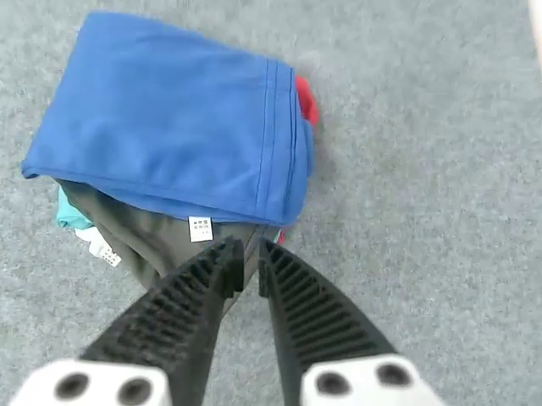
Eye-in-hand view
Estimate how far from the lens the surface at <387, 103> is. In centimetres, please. ~37.4 cm
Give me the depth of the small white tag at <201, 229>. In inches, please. ~9.9 in
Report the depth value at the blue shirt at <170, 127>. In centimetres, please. ~25.0 cm
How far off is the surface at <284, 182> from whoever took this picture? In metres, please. ~0.259 m
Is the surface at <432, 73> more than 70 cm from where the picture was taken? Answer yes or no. No
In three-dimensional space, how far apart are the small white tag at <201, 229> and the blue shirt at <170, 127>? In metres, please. ~0.070 m
